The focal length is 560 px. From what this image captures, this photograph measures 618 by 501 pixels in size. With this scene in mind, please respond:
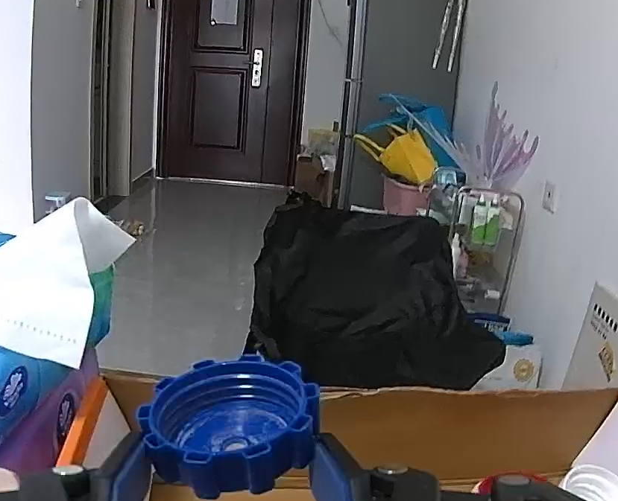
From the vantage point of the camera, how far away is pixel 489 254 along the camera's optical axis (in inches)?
73.44

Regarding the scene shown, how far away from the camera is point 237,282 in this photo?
2.619 metres

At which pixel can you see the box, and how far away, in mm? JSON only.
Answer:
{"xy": [460, 432], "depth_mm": 303}

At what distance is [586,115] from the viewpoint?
1.421m

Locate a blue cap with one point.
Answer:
(232, 435)

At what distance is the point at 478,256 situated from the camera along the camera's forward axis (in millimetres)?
1845

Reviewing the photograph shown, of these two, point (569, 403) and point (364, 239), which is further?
point (364, 239)

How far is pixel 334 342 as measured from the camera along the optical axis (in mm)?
1296

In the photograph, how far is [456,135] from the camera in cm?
267.3

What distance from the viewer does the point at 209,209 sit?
373.7 cm

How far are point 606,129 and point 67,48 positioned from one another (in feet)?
8.112

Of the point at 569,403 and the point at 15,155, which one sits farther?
the point at 15,155

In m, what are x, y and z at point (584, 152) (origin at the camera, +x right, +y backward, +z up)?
(0.789, -1.438, 0.293)

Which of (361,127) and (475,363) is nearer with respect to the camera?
(475,363)

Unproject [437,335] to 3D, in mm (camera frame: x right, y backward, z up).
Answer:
(303, -1265, -191)

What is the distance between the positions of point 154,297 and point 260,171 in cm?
238.6

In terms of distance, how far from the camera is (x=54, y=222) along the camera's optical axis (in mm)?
240

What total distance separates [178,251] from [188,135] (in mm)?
1837

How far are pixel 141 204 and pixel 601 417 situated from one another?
12.058ft
